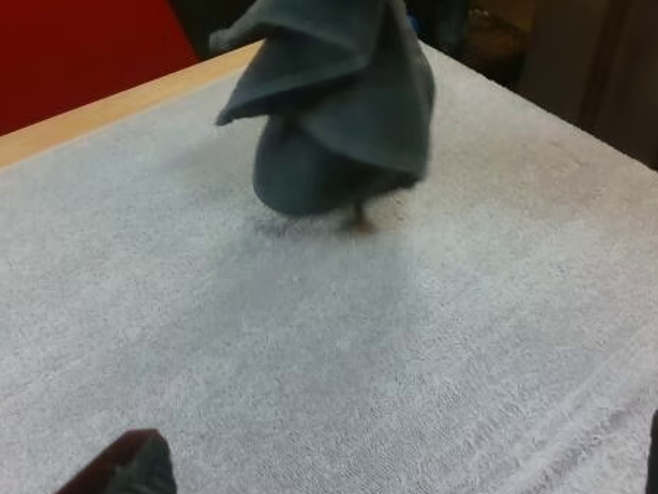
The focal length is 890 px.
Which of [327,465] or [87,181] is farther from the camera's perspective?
[87,181]

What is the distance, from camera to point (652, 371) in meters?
0.554

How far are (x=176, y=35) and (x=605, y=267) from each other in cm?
65.5

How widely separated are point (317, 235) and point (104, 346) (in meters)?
0.167

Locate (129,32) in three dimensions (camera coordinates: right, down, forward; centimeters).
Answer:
(-22.7, -24.4, 104.2)

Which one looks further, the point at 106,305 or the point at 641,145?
the point at 641,145

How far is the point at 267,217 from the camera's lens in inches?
24.99

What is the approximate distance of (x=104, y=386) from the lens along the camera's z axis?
1.702 ft

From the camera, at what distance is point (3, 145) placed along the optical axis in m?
0.673

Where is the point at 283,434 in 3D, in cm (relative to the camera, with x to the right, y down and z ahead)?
(-2.6, 10.6, 50.2)

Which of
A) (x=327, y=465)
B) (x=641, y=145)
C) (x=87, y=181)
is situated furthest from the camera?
(x=641, y=145)

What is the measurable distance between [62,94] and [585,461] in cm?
75.1

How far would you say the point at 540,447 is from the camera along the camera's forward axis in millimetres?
505

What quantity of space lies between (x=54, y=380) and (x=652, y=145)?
0.845 meters

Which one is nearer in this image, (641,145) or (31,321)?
(31,321)

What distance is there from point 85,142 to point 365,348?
0.278 m

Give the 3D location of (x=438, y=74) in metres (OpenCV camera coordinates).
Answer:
(0.098, -0.153, 0.794)

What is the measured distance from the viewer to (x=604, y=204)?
677mm

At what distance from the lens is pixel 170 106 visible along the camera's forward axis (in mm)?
725

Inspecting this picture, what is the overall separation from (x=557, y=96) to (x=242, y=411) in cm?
85.1

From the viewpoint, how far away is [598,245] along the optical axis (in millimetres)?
641

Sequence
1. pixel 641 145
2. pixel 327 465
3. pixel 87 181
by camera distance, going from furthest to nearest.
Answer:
pixel 641 145 → pixel 87 181 → pixel 327 465

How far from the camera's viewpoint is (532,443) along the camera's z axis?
0.508 m
